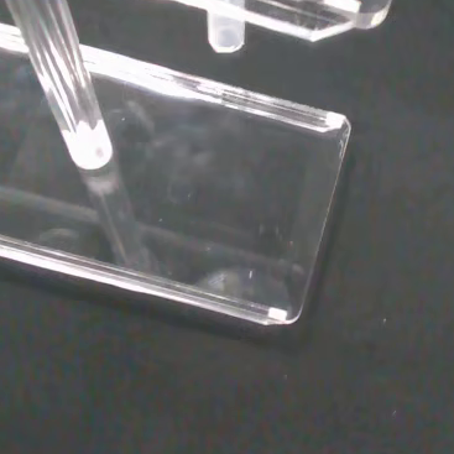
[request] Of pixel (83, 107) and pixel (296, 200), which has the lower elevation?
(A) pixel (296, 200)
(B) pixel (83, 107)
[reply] A
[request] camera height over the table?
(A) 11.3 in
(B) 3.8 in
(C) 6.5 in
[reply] A
